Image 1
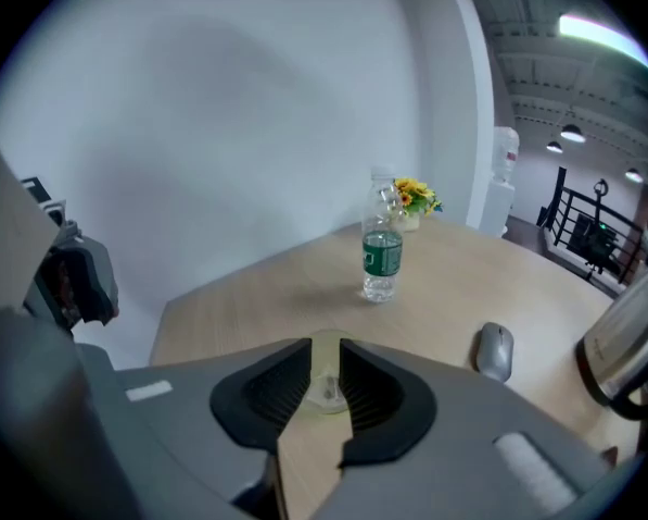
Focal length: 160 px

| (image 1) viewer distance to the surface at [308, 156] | 45 cm |
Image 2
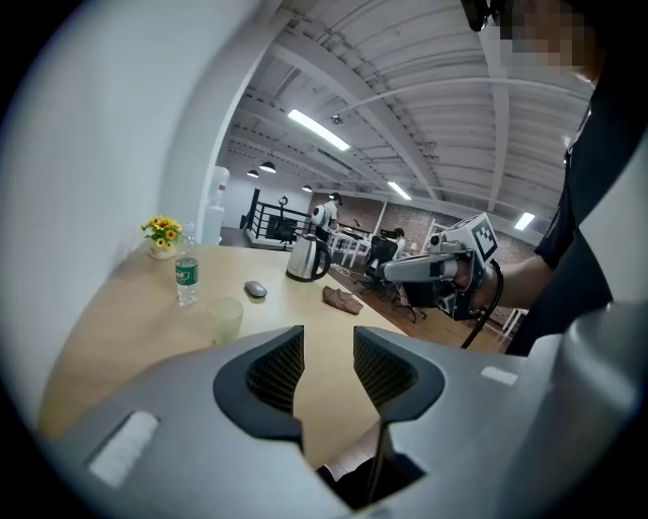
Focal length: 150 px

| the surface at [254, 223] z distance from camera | 383 cm |
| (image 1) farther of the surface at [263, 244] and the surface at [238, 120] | The surface at [263, 244] |
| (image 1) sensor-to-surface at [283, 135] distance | 38 cm |
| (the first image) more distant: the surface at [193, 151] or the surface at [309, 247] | The surface at [309, 247] |
